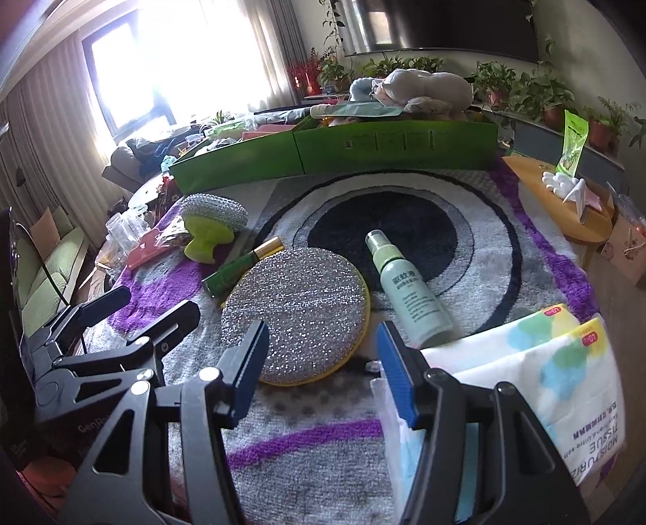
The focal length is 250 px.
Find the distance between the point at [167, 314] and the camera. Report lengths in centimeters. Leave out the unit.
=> 11.2
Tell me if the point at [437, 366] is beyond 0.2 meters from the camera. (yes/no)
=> No.
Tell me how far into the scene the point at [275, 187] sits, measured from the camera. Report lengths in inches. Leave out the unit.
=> 13.1
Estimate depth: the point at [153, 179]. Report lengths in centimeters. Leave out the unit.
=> 122.1
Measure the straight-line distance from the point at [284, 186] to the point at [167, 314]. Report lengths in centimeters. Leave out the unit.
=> 25.5
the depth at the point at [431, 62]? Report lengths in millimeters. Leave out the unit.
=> 1057
